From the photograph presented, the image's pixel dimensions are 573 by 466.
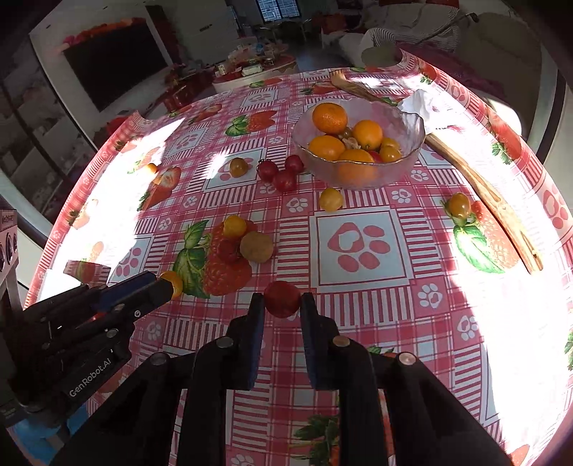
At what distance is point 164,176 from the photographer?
0.296 m

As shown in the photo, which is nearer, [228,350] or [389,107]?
[228,350]

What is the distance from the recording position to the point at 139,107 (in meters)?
2.010

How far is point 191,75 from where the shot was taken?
8.238 feet

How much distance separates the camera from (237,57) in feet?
4.345

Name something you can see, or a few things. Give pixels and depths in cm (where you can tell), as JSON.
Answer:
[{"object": "glass bowl", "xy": [412, 125]}, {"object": "yellow tomato", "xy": [330, 199], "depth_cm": 17.3}, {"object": "tablecloth", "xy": [358, 247], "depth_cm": 16.1}, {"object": "red tomato", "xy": [282, 298], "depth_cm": 11.3}]

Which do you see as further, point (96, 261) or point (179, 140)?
point (179, 140)

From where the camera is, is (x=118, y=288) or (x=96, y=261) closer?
(x=118, y=288)

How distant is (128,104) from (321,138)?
3052 mm

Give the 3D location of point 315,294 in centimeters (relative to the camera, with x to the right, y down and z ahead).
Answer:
(2.5, 3.5, 15.1)

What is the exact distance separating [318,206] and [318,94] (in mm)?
281

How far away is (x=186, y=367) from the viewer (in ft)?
0.201

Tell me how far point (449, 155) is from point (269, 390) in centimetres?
28.2

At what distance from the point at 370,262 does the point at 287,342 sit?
0.082 meters

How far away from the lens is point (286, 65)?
130.0 cm

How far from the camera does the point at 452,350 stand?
0.101 meters

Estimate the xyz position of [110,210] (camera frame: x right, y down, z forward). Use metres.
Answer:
(-0.305, -0.062, 0.306)

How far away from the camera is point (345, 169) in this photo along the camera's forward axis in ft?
0.494
